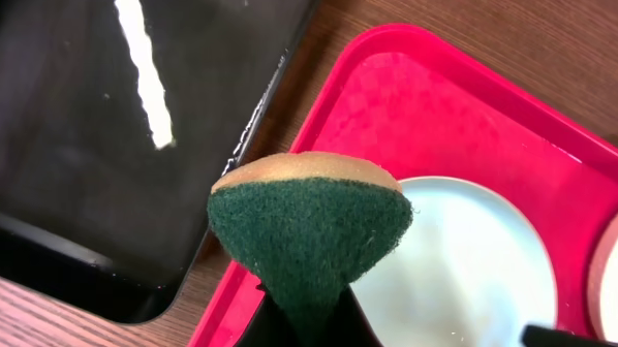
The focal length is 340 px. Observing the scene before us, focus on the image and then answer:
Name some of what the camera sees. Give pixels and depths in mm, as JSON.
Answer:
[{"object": "green sponge", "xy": [311, 228], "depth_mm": 72}]

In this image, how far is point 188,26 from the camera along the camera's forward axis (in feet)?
0.71

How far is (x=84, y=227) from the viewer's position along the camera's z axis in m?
0.21

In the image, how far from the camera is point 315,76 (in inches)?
9.10

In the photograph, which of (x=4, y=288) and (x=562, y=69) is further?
(x=562, y=69)

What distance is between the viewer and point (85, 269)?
20.7cm

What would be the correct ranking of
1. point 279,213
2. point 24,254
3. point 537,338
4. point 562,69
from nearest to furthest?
point 279,213, point 24,254, point 537,338, point 562,69

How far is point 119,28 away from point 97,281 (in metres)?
0.16

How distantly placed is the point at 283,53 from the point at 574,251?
26.7cm

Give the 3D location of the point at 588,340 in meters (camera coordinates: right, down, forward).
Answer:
(0.176, 0.105, 0.208)

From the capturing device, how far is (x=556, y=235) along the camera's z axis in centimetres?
25.5

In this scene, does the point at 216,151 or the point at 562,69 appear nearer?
the point at 216,151

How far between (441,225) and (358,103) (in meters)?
0.11

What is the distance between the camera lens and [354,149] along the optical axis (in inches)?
9.19

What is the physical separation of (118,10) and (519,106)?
28.1cm

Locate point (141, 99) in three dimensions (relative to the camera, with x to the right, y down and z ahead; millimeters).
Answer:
(-108, -47, 215)

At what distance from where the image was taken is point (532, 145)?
25.1 centimetres

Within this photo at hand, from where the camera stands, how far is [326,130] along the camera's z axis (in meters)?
0.23
